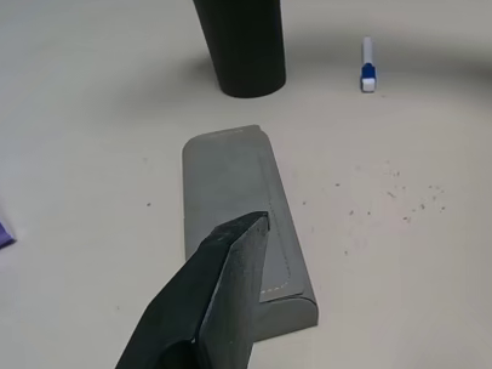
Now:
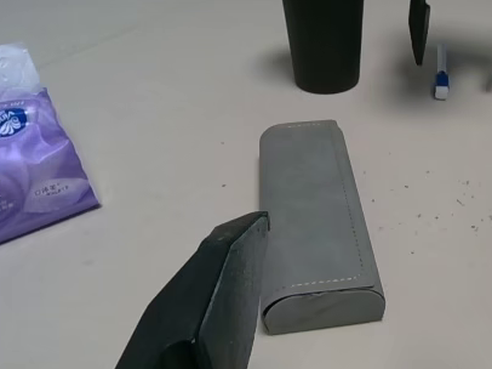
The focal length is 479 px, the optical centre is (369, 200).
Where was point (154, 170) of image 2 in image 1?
[73, 196]
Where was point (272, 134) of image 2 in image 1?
[193, 145]
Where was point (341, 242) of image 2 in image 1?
[267, 251]
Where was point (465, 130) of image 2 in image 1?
[394, 121]
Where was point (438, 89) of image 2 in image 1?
[364, 81]
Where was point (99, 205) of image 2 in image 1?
[14, 240]
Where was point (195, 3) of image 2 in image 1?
[110, 13]
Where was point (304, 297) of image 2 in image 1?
hidden
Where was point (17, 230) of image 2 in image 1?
out of view
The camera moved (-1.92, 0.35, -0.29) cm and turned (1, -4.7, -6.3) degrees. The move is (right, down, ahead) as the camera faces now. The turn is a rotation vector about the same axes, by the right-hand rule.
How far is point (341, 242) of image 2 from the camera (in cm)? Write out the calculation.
Same point in image 1: (267, 251)
Lens distortion: small
With the camera's turn undone = (267, 251) rotated by (-1, 4.7, 6.3) degrees = (302, 249)
Shift in x = 302 - 341 = -39 px
Pixels from centre = 302 - 369 = -67 px
Depth = (focal length × move right - pixels from centre × move ahead) / shift = (479 × (-1.92) - (-67) × (-0.29)) / (-39) = (-919.68 - 19.43) / (-39) = -939.11 / (-39) = 24.1 cm
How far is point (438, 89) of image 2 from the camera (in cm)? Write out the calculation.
Same point in image 1: (364, 81)
Lens distortion: small
With the camera's turn undone = (364, 81) rotated by (-1, 4.7, 6.3) degrees = (416, 92)
Shift in x = 416 - 438 = -22 px
Pixels from centre = 416 - 369 = 47 px
Depth = (focal length × move right - pixels from centre × move ahead) / shift = (479 × (-1.92) - 47 × (-0.29)) / (-22) = (-919.68 - (-13.63)) / (-22) = -906.05 / (-22) = 41.2 cm
